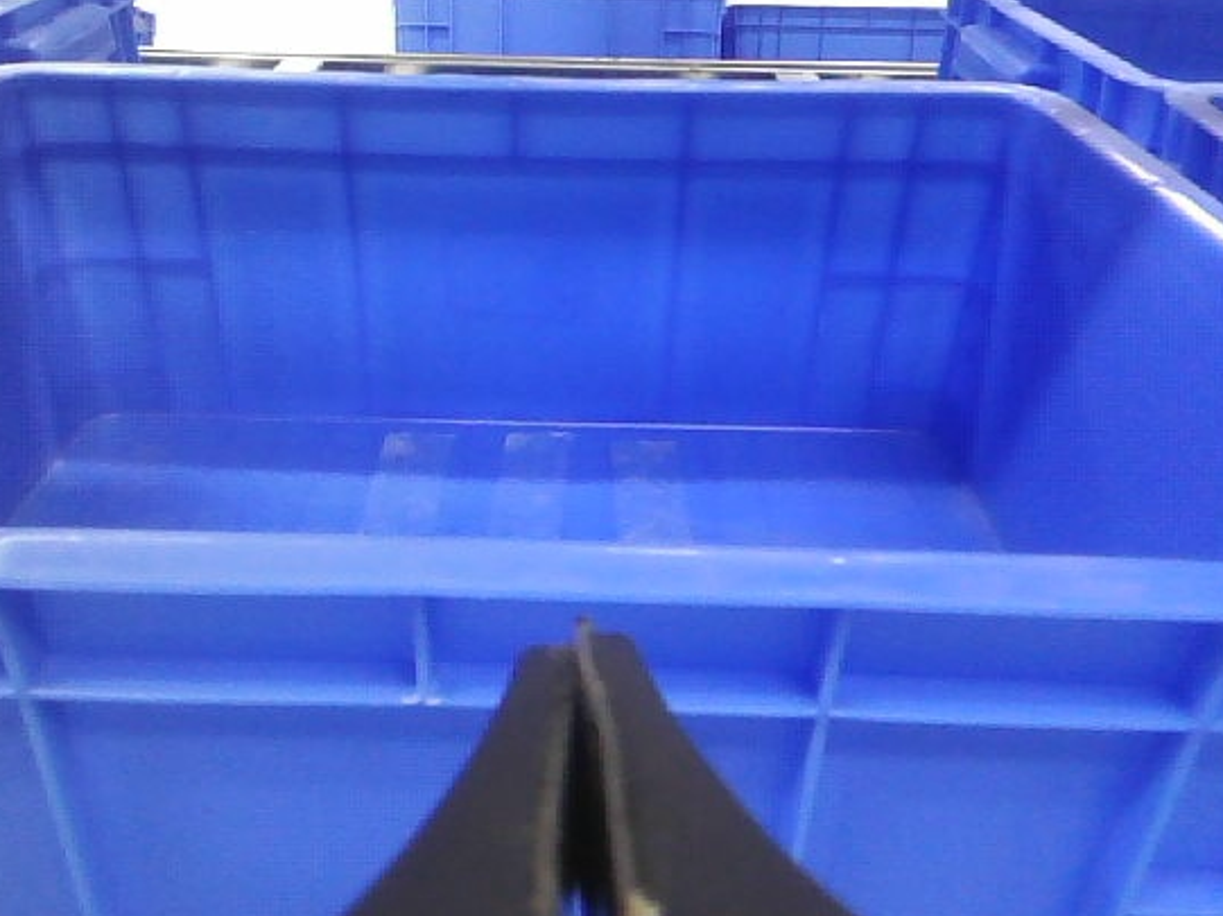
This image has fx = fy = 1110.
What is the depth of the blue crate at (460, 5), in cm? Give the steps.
True span ≈ 42.6 cm
Opposite edges: (393, 4), (723, 12)
Apparent span = sqrt((723 - 393)^2 + (12 - 4)^2) = 330 px
Depth = focal length * true span / apparent span = 1110 * 42.6 / 330 = 143.3 cm
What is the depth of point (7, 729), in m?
0.196
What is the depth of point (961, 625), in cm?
18.3
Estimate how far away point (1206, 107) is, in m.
0.428
